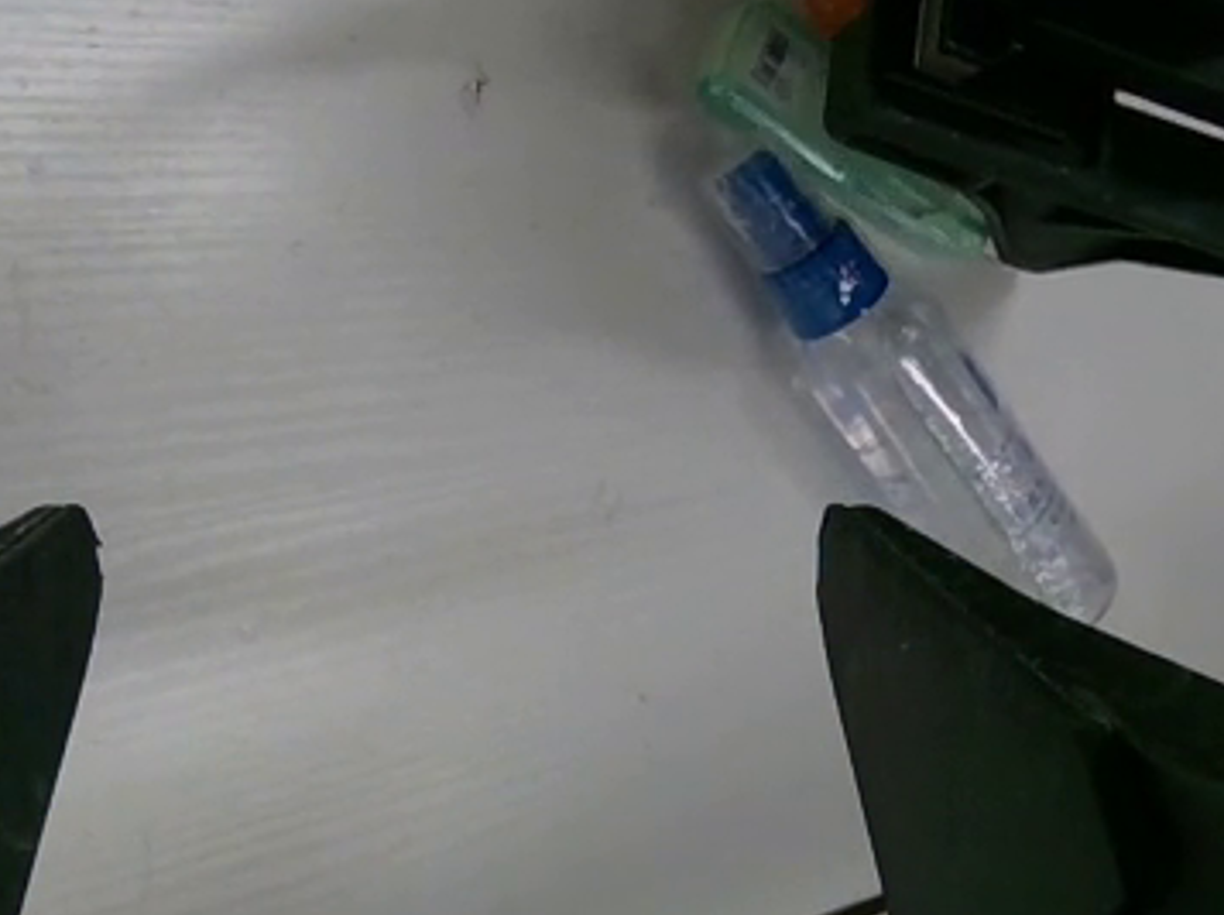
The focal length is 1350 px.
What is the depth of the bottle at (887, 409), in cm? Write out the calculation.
Real span ≈ 3.0 cm
Endpoints: (844, 439), (966, 356)
Span in pixels = sqrt((966 - 844)^2 + (439 - 356)^2) = 148 px
Depth = focal length * real span / span in pixels = 1350 * 3.0 / 148 = 27.4 cm
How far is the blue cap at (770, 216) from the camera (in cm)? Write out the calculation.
Real span ≈ 2.3 cm
Endpoints: (733, 170), (804, 258)
Span in pixels = sqrt((804 - 733)^2 + (258 - 170)^2) = 113 px
Depth = focal length * real span / span in pixels = 1350 * 2.3 / 113 = 27.5 cm
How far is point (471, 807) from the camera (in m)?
0.252
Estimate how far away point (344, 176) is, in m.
0.251
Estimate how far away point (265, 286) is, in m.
0.242
